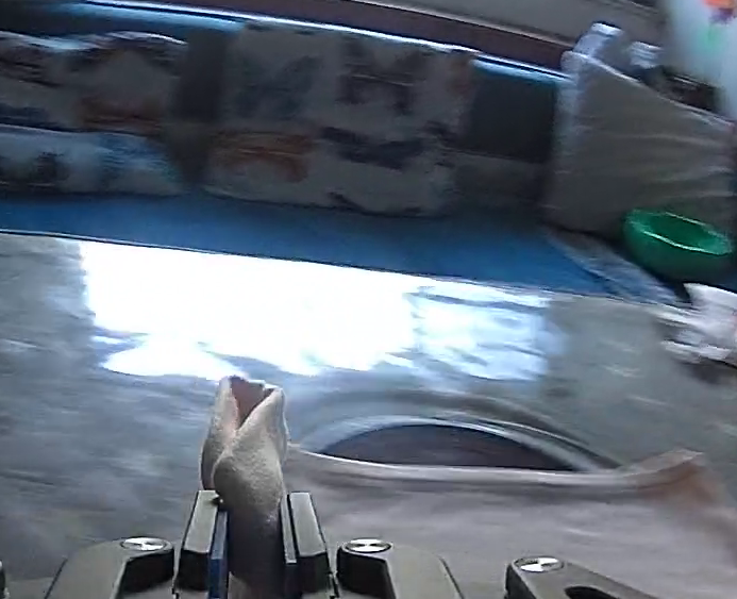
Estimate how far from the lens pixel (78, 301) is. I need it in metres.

Roughly 0.539 metres.

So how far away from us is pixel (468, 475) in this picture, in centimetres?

Close to 44.9 centimetres.

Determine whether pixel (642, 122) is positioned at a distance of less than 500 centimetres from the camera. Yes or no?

Yes

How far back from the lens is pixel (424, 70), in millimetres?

It's roughly 1920 millimetres from the lens.

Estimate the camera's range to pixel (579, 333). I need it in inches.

26.7 inches from the camera.

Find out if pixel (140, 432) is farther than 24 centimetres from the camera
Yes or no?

Yes

